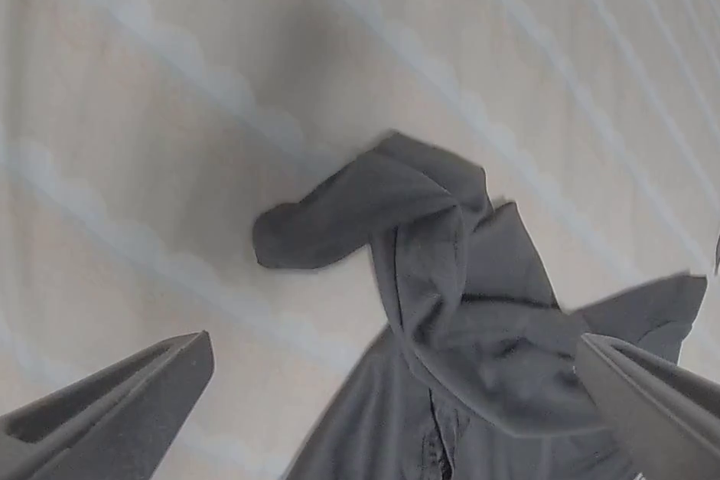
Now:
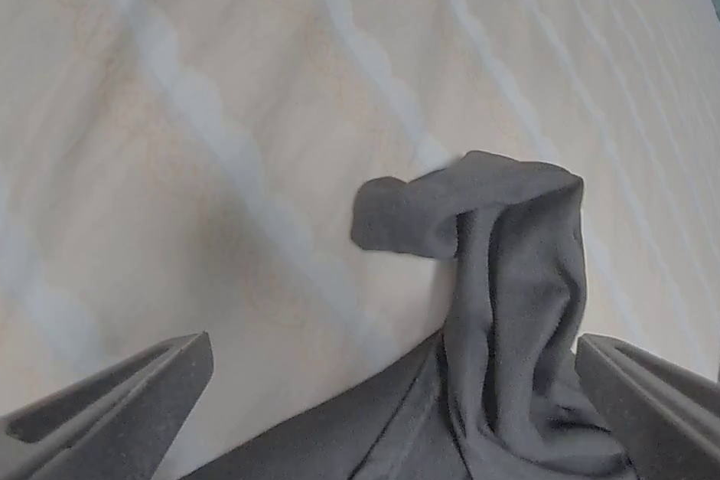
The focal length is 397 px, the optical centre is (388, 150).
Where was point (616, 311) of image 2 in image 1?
[571, 236]
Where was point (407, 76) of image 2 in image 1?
[276, 94]
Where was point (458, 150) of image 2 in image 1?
[356, 145]
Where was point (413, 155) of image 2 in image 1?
[301, 172]
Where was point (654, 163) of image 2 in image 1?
[629, 58]
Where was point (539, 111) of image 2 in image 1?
[455, 62]
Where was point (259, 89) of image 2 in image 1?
[133, 174]
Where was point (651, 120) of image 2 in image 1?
[627, 7]
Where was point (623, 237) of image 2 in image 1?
[581, 159]
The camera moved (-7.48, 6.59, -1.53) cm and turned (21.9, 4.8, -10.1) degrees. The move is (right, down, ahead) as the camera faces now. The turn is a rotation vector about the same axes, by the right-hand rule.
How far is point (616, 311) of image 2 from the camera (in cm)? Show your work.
Same point in image 1: (571, 236)
Lens distortion: too large to triangulate
Depth by eye ≈ 25.4 cm
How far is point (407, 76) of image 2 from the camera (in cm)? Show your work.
Same point in image 1: (276, 94)
Lens distortion: small
Corrected for the turn = (276, 94) rotated by (-21.9, -4.8, 10.1) degrees = (236, 225)
Shift in x = 236 - 407 = -171 px
Pixels from centre = 236 - 388 = -152 px
Depth = (focal length × move right - pixels from centre × move ahead) / shift = (397 × (-7.48) - (-152) × (-1.53)) / (-171) = (-2969.56 - 232.56) / (-171) = -3202.12 / (-171) = 18.7 cm
